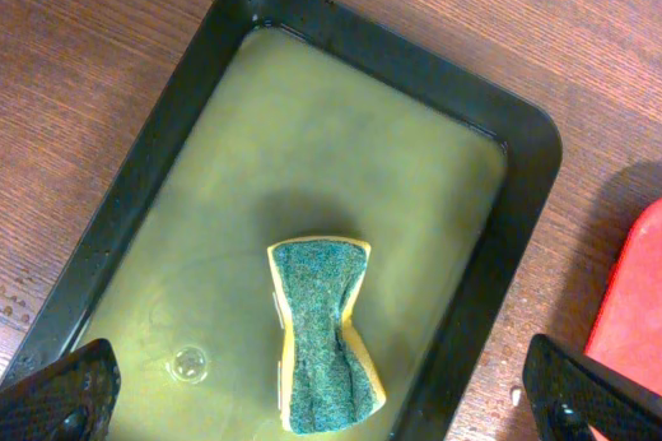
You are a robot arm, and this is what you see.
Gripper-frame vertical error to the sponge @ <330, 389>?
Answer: down 0.088 meters
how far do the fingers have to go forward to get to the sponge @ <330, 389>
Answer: 0.068 meters
